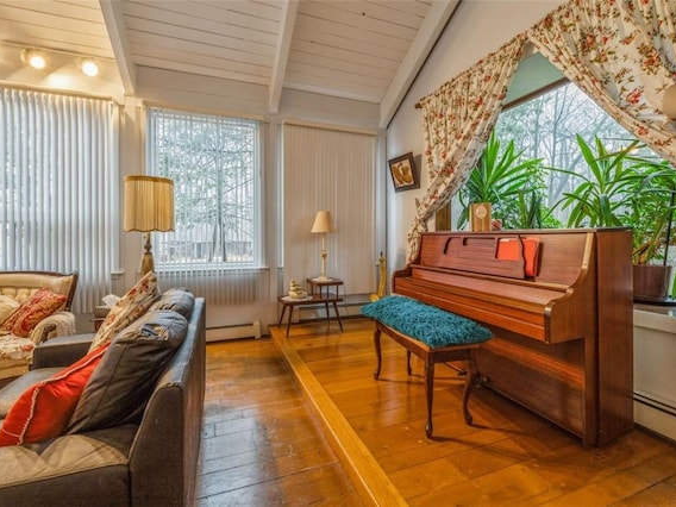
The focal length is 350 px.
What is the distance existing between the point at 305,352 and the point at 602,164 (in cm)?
263

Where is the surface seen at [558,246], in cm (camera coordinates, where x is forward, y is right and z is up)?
(183, 117, 3)

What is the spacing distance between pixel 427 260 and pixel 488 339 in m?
1.10

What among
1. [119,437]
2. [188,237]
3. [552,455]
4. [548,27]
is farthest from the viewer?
[188,237]

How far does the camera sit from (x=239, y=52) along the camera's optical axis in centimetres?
343

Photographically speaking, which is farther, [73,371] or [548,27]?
[548,27]

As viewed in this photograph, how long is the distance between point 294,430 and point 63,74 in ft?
12.0

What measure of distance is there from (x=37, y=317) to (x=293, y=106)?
304 cm

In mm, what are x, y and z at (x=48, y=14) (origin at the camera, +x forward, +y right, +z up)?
(2858, -2389, 1967)

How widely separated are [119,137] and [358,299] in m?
3.07

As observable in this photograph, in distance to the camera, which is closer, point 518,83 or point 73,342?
point 73,342

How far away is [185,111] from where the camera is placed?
3.48 meters

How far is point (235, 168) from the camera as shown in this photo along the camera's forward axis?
3680 millimetres

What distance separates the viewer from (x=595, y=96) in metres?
1.94

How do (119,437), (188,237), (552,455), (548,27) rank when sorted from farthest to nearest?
(188,237)
(548,27)
(552,455)
(119,437)

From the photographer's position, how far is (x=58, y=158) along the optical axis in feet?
10.2

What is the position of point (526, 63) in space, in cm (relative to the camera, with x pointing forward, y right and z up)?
(265, 145, 146)

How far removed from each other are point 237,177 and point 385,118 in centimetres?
193

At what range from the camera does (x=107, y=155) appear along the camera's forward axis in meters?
3.27

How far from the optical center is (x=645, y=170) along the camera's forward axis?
2.10m

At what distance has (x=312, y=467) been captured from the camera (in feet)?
5.45

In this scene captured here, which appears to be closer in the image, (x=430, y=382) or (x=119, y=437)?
(x=119, y=437)

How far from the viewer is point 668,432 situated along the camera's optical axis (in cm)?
176
